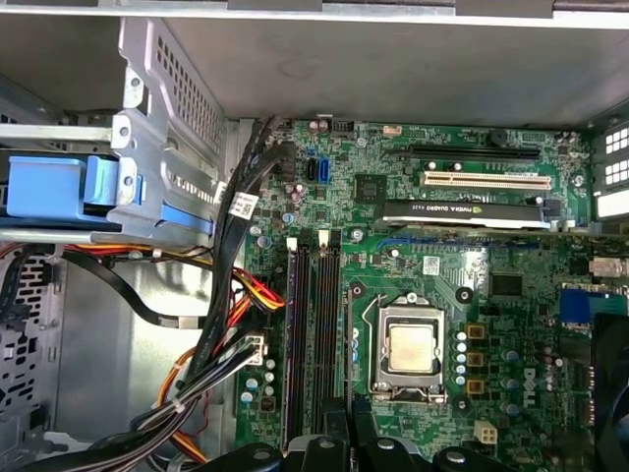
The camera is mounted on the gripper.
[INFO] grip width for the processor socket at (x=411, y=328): 1.8 in
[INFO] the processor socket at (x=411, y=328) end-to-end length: 2.6 in
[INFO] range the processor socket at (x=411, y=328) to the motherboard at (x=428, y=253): 2.1 in
